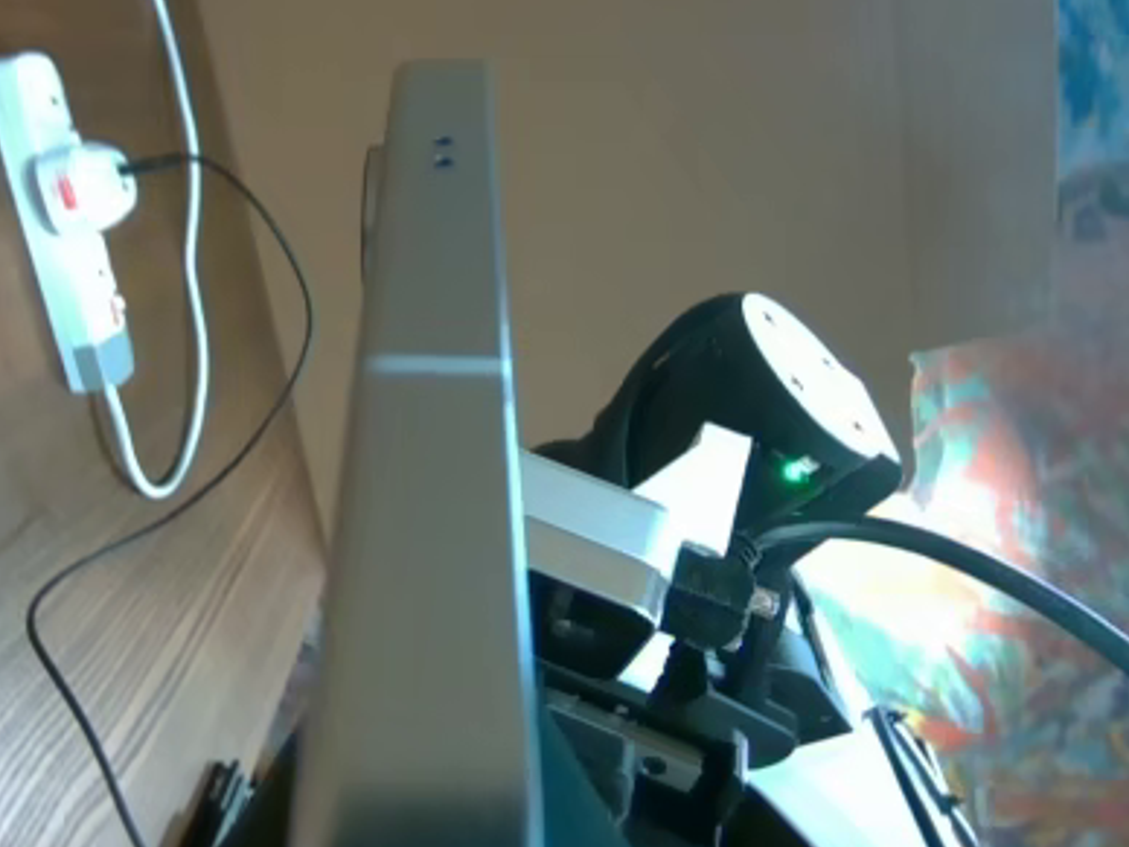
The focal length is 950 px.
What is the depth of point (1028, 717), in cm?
310.6
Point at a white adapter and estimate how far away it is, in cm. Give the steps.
Location: (71, 193)
Edge pixels: (32, 54), (128, 378)
Size in pixels = √((128 − 32)² + (378 − 54)²) = 338 px
Actual size ≈ 20.2 cm
Depth = focal length × actual size ÷ size in pixels = 950 × 20.2 ÷ 338 = 56.8 cm
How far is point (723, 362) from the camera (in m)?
0.256
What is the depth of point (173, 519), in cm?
70.3
